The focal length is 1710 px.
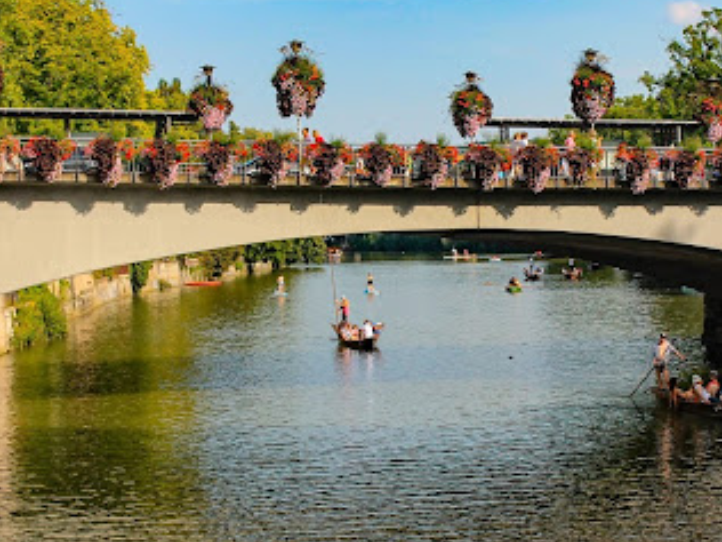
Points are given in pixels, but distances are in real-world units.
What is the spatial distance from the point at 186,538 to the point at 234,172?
20.7 metres

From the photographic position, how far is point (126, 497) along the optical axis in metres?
39.6

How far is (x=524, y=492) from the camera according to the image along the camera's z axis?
39.2 m

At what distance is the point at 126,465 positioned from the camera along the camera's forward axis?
4419 cm

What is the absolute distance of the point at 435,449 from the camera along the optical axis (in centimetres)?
4599

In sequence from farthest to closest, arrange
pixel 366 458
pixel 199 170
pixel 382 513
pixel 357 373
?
pixel 357 373 > pixel 199 170 > pixel 366 458 > pixel 382 513

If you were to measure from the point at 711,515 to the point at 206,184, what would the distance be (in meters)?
22.0

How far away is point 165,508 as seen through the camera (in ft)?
125

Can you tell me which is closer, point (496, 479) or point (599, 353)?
point (496, 479)

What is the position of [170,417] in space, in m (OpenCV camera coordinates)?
(-5.92, 4.55, 53.69)

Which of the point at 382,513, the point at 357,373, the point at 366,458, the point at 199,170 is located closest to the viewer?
the point at 382,513

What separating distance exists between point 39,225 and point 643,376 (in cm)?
2521

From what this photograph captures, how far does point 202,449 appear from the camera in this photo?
46.8 m

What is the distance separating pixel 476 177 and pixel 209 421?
11.8m

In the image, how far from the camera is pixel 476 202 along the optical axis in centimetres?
5654

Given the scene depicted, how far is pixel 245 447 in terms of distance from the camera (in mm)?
47143

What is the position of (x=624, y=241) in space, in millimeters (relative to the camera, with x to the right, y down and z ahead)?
(9215, -1045, 59529)

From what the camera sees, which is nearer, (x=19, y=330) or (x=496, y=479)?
(x=496, y=479)

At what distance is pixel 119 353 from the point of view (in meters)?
76.5

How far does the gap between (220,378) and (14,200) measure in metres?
17.0

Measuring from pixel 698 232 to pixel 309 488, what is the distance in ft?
79.1

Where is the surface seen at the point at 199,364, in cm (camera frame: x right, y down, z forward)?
(-664, 388, 7137)
